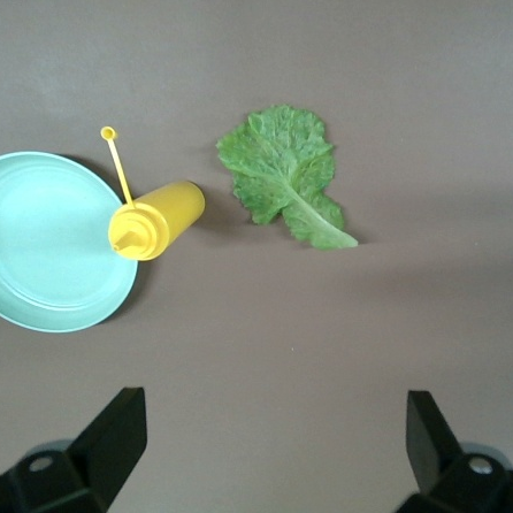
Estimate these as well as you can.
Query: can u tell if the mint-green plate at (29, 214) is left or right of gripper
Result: left
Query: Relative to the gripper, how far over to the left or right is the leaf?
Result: left 1.9 cm
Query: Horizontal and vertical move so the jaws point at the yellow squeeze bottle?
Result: left 11.1 cm and up 5.0 cm
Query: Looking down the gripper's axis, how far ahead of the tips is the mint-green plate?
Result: roughly 32.6 cm
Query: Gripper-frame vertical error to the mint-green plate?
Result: up 4.9 cm
